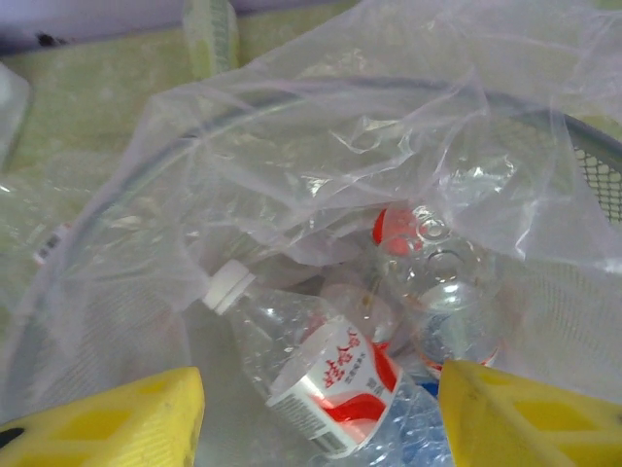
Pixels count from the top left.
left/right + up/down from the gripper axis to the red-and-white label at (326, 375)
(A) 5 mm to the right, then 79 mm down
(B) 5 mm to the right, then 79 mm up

A

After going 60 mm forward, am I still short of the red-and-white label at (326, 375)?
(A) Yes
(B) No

A

